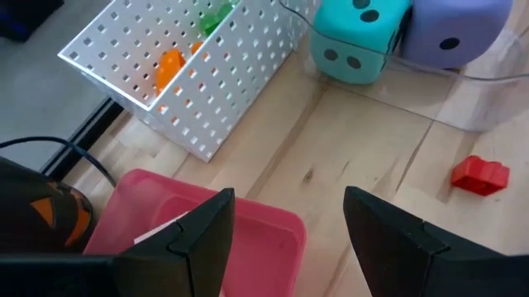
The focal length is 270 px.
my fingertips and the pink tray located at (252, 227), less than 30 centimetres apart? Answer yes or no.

yes

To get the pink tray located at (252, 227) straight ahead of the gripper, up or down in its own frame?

down

